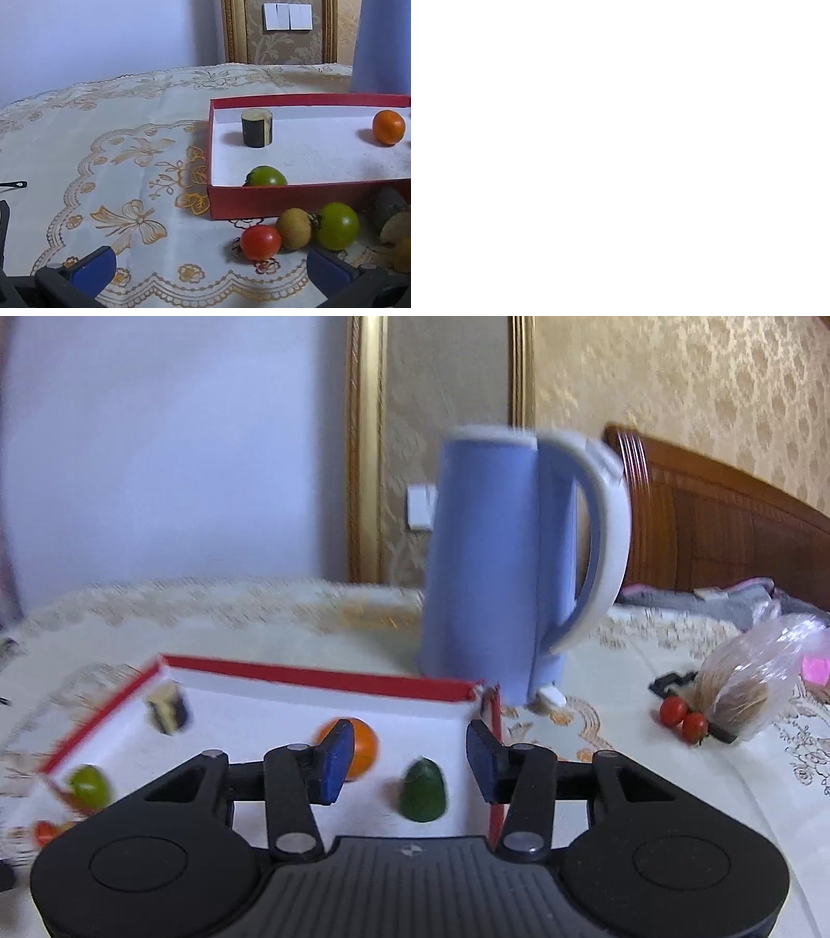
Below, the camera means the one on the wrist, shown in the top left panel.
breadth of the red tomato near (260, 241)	1.1in
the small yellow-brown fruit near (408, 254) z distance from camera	6.4in
